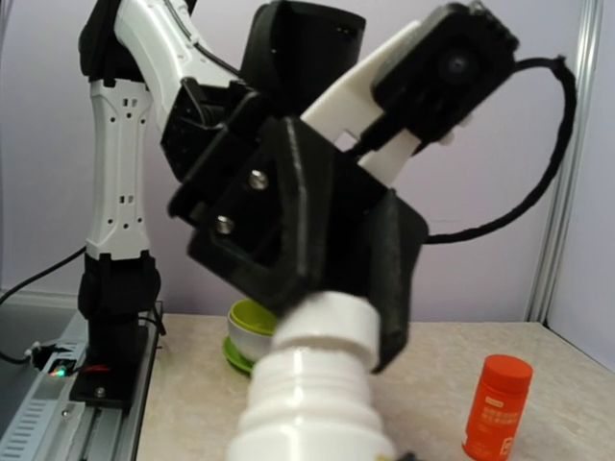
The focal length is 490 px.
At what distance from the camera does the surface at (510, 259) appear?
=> 928 mm.
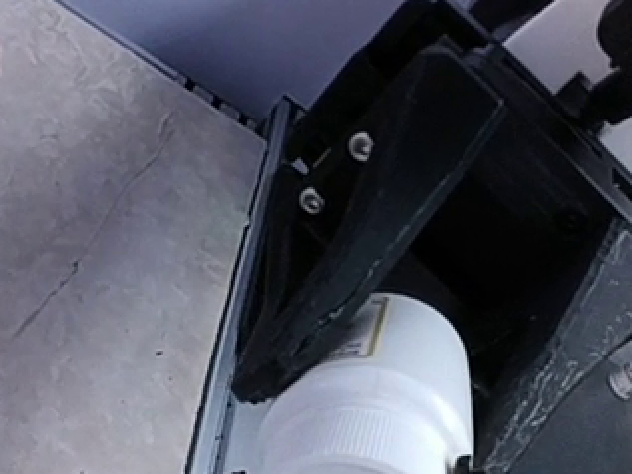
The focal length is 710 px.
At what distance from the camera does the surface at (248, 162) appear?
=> 578 mm.
